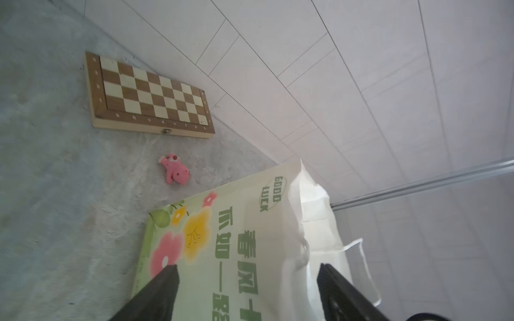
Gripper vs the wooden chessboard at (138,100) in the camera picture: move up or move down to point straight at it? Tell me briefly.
Looks like up.
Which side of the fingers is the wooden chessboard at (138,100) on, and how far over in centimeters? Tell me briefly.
Just about 20.4 centimeters left.
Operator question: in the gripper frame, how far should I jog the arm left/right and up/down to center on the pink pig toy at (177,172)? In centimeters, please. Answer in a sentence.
Move 13.5 centimeters left and 7.2 centimeters down.
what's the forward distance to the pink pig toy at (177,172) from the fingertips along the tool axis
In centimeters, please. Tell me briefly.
The pink pig toy at (177,172): 25.3 centimeters.
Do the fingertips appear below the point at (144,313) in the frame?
No.
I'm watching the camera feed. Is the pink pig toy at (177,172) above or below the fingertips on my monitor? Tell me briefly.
The pink pig toy at (177,172) appears above the fingertips in the photo.
